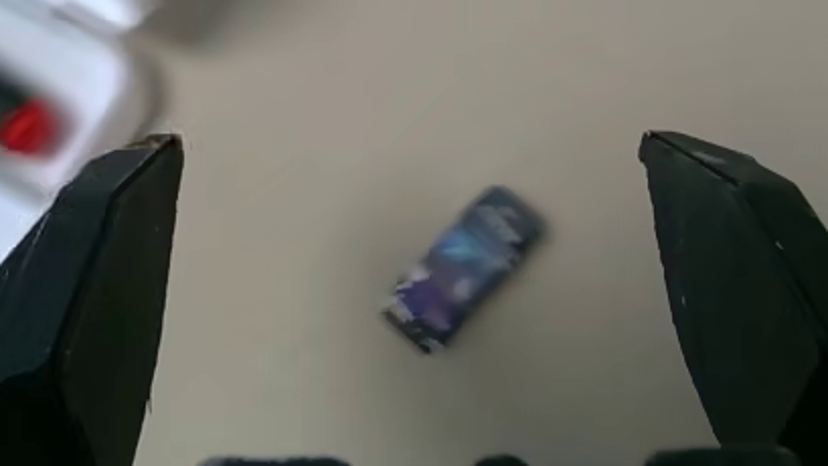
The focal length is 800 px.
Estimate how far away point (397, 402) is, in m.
0.189
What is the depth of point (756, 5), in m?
0.209
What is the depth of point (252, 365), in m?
0.195
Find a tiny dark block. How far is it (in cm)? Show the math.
Pixel: (464, 270)
Edges: (404, 333), (524, 201)
Size in the image = sqrt((524 - 404)^2 + (333 - 201)^2) = 178 px
Physical size: about 4.3 cm
Distance = focal length * physical size / size in the image = 800 * 4.3 / 178 = 19.3 cm
